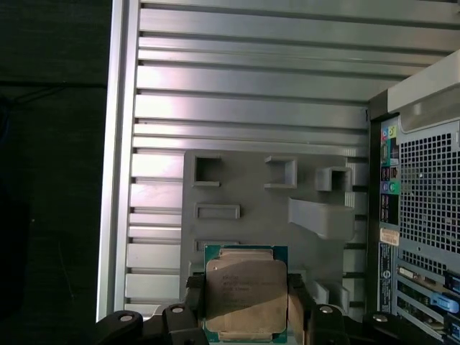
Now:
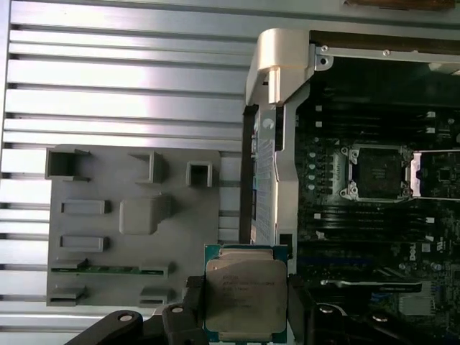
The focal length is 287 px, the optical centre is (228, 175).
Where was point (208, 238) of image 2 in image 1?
[338, 242]
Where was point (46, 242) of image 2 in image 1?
[177, 246]
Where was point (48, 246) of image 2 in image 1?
[180, 250]
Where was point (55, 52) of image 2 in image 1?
[184, 58]
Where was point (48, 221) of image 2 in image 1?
[179, 226]
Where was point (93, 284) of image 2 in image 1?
hidden
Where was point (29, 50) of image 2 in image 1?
[158, 56]
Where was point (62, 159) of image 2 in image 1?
[199, 164]
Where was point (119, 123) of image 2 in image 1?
[247, 129]
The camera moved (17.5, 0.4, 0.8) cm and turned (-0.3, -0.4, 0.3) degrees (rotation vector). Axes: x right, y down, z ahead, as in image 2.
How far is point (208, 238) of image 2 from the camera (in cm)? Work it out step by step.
In image 1: (338, 242)
Lens distortion: small
Without the rotation = (338, 242) rotated by (0.3, 0.4, -0.3) degrees = (341, 240)
Shift in x = 341 - 208 = 133 px
Pixels from centre = 341 - 228 = 113 px
Depth = (focal length · move right - pixels from centre · move ahead) / shift = (287 · 17.5 - 113 · 0.8) / 133 = (5022.5 - 90.4) / 133 = 4932.1 / 133 = 37.1 cm
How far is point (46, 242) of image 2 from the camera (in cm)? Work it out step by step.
In image 1: (177, 246)
Lens distortion: small
Without the rotation = (177, 246) rotated by (0.3, 0.4, -0.3) degrees = (179, 245)
Shift in x = 179 - 46 = 133 px
Pixels from centre = 179 - 228 = -49 px
Depth = (focal length · move right - pixels from centre · move ahead) / shift = (287 · 17.5 - (-49) · 0.8) / 133 = (5022.5 - (-39.2)) / 133 = 5061.7 / 133 = 38.1 cm
